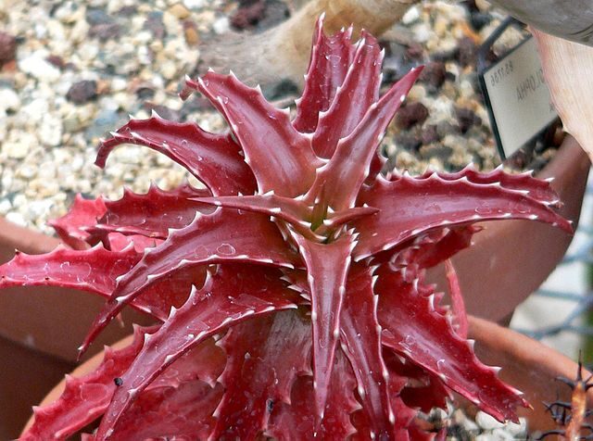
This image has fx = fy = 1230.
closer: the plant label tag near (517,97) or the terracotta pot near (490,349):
the terracotta pot
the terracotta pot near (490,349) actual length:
20 centimetres
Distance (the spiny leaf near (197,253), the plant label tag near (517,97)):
25 centimetres
